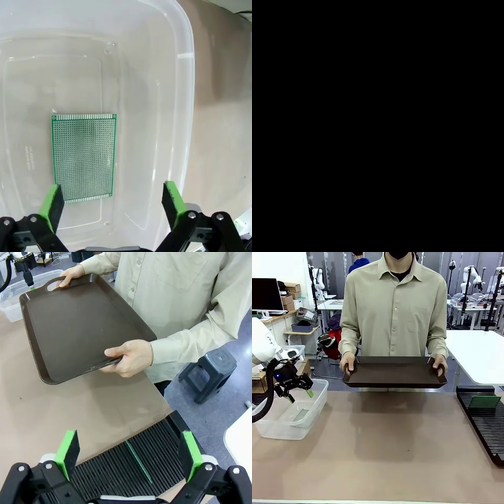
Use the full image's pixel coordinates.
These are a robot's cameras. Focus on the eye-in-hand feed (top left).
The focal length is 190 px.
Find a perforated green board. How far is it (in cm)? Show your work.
Pixel: (84, 156)
Edge pixels: (52, 158), (114, 157)
Size in pixels = √((114 - 52)² + (158 - 157)²) = 62 px
Real size ≈ 8.1 cm
Depth = focal length · real size / size in pixels = 190 · 8.1 / 62 = 24.8 cm
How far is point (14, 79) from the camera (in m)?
0.184
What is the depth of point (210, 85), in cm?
29.3
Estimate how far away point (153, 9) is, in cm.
13.3
